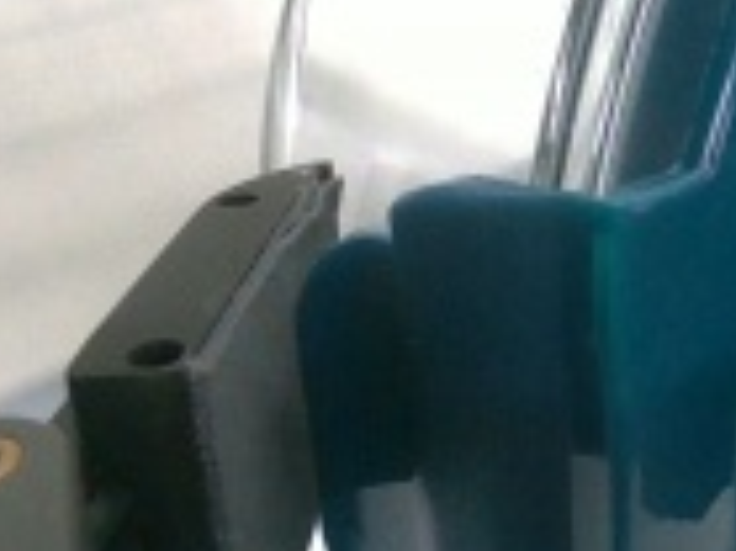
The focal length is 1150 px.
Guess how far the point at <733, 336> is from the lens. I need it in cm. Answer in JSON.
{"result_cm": 8.5}
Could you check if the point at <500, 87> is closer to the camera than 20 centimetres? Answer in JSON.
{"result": true}
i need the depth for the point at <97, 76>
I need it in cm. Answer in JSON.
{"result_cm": 37.8}
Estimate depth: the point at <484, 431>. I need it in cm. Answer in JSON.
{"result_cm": 8.5}
